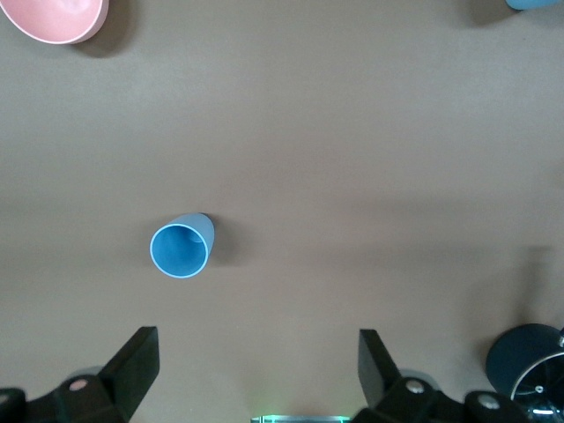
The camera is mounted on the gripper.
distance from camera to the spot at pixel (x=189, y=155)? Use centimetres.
53.1
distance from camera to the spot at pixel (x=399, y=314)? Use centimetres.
60.3
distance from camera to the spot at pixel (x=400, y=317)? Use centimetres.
60.5
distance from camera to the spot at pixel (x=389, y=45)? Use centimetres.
49.2
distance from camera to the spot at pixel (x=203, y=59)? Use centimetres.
49.6
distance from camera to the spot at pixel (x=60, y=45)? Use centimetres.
49.0
